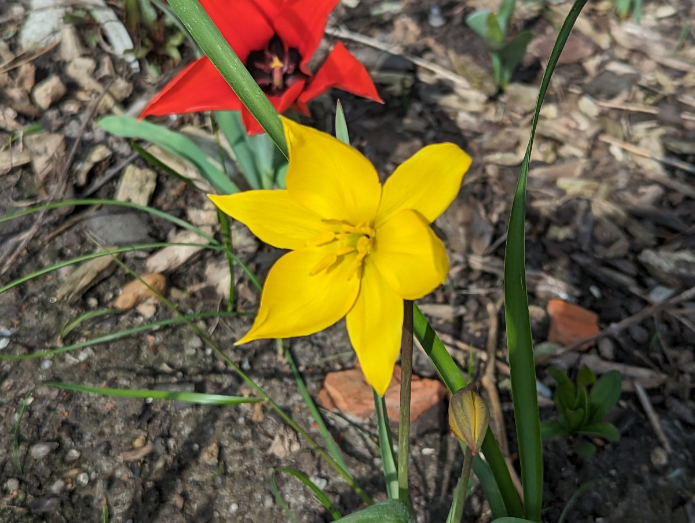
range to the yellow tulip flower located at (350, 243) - 25.9 centimeters
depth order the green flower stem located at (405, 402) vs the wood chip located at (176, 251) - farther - The wood chip
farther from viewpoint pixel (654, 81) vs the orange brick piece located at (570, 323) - Pixel (654, 81)
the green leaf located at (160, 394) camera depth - 29.7 centimeters
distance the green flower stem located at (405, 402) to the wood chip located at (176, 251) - 16.4 centimeters
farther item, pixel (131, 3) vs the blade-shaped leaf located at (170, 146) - Pixel (131, 3)
